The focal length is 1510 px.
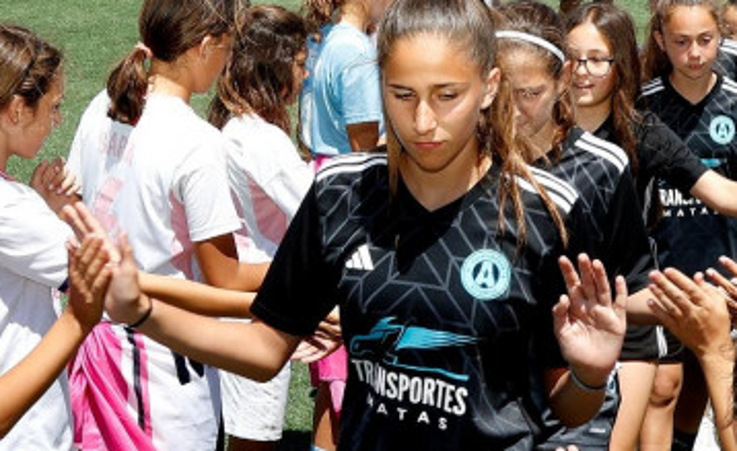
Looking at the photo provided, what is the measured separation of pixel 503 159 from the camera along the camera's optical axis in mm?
3391

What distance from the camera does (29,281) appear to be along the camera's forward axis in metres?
4.14

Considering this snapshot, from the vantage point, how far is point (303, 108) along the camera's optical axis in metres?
6.58

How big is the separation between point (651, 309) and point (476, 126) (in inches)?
23.7

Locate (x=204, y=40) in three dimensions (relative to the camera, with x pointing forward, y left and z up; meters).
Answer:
(4.61, 0.49, 0.56)

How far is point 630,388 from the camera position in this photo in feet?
16.4

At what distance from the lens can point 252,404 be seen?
17.7 ft

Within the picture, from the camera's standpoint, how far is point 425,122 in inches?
127

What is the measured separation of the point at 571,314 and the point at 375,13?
10.8ft

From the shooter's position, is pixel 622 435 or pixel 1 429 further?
pixel 622 435

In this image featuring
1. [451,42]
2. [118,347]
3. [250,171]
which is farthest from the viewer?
[250,171]

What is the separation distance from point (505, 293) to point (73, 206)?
3.22ft

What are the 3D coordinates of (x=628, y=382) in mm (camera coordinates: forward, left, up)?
(5001, -869, -522)

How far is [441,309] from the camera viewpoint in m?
3.26

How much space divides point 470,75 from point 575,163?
71 cm

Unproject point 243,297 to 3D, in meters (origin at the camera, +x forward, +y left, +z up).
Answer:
(4.13, 0.34, -0.20)

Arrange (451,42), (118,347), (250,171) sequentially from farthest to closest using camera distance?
1. (250,171)
2. (118,347)
3. (451,42)

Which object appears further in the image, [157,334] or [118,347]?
[118,347]

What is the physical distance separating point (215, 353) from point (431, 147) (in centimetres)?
72

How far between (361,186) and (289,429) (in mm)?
3990

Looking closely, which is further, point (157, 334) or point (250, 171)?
point (250, 171)

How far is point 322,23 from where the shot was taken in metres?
6.42

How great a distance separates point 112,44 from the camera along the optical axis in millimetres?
17766
